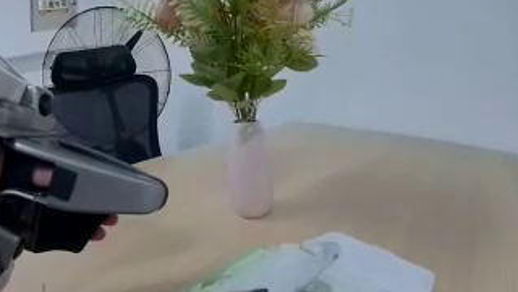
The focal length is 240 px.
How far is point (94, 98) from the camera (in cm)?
83.4
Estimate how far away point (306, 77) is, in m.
0.955
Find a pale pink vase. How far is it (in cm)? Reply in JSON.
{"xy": [251, 177], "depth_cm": 29.4}
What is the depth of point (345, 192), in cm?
38.2
